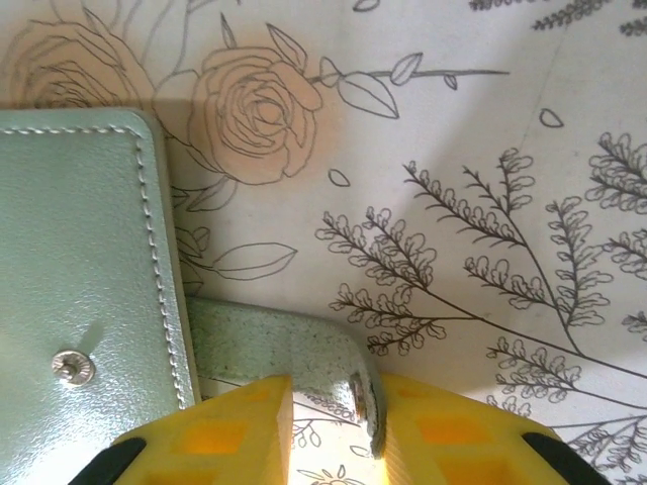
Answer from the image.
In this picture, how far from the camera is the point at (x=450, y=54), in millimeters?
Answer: 65 millimeters or so.
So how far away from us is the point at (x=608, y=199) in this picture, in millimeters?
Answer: I'd estimate 67 millimeters.
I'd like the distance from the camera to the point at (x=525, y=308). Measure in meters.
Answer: 0.078 meters, roughly.
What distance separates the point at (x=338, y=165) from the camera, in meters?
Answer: The depth is 0.076 meters.
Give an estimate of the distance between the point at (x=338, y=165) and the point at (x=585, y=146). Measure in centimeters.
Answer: I get 4.3 centimeters.
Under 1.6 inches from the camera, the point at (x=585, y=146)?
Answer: No.
